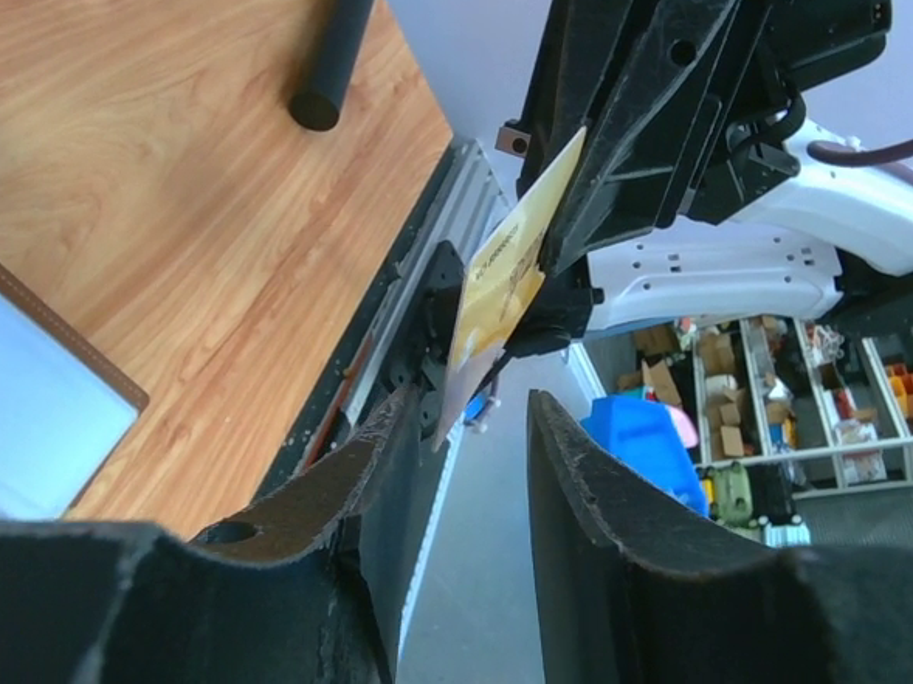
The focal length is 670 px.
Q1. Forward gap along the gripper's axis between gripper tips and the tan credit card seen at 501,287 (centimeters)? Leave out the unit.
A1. 2.2

